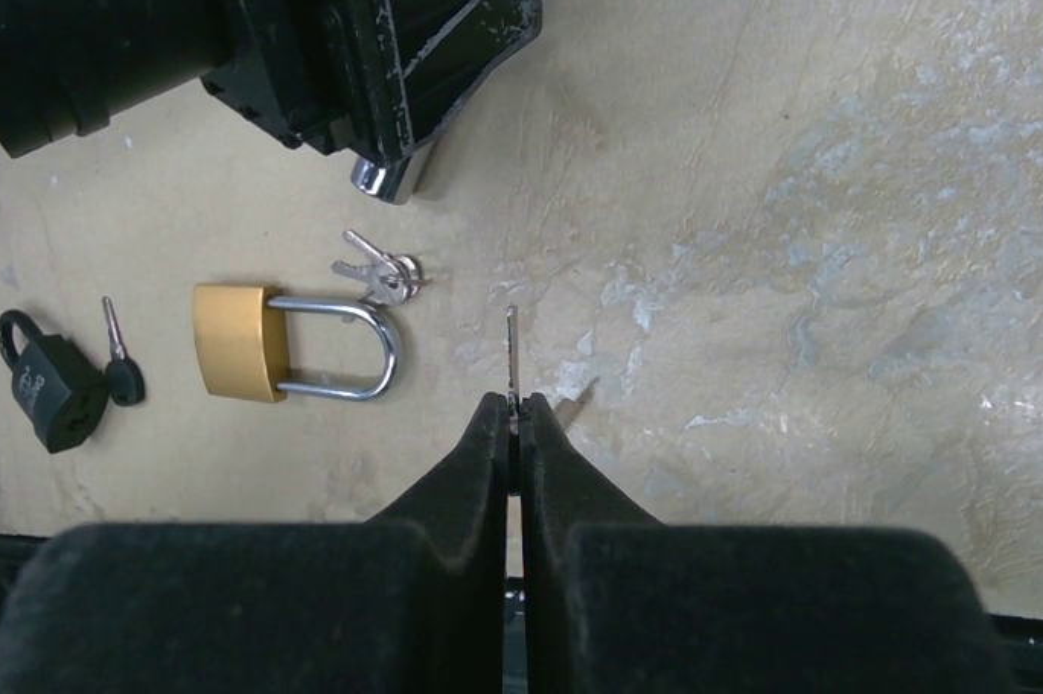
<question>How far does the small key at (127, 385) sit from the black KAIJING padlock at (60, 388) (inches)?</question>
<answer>roughly 1.4 inches</answer>
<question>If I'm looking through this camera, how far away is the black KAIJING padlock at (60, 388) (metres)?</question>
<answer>roughly 0.370 metres</answer>
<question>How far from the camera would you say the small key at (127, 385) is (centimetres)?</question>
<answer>roughly 37.6 centimetres</answer>
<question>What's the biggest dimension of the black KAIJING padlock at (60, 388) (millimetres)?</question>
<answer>roughly 88 millimetres</answer>
